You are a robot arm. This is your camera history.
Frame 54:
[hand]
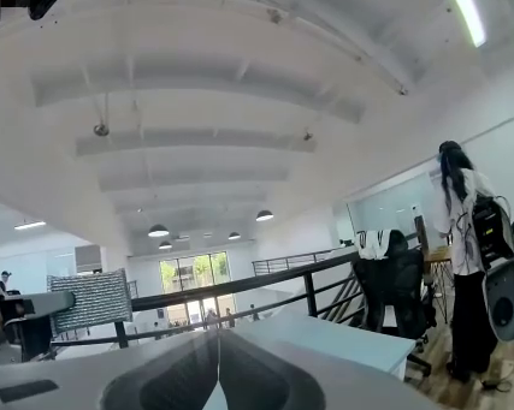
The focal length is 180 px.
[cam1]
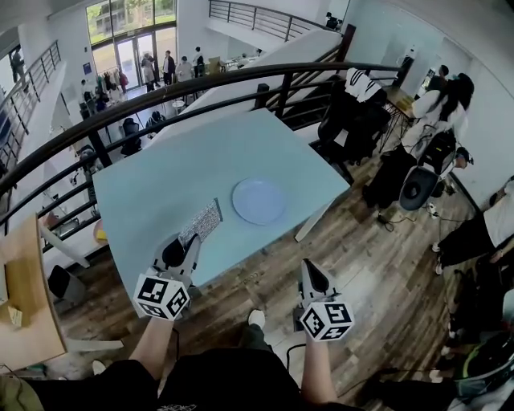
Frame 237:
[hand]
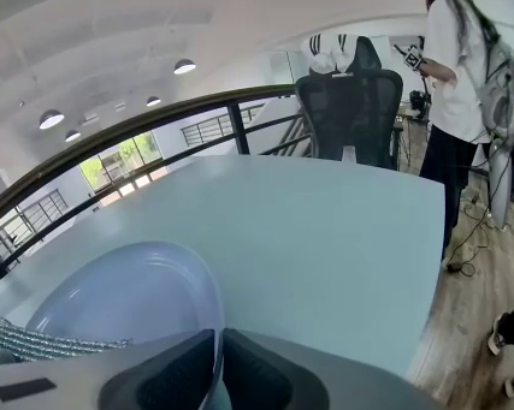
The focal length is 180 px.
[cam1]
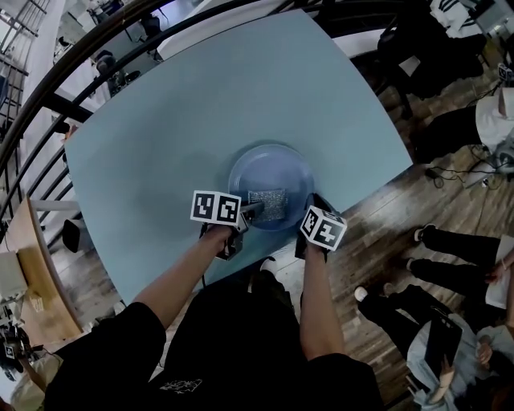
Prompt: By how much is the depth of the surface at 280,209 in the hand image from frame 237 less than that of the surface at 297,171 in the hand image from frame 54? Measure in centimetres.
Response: 545 centimeters.

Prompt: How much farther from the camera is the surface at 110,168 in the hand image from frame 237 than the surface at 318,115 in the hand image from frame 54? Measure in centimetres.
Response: 147 centimeters.

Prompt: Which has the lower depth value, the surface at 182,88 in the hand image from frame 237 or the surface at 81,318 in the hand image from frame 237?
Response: The surface at 81,318 in the hand image from frame 237.

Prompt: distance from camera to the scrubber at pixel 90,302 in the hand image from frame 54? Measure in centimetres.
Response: 17 centimeters.

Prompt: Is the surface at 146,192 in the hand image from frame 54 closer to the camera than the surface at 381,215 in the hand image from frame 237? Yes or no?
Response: No.

